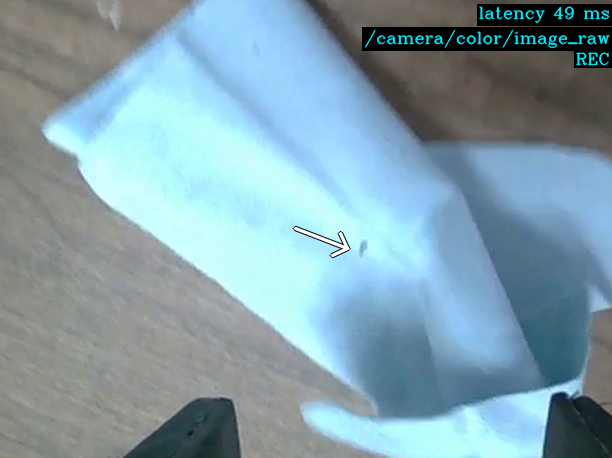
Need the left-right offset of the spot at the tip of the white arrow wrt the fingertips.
Left: 0.010 m.
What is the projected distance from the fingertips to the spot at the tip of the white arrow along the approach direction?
0.064 m.
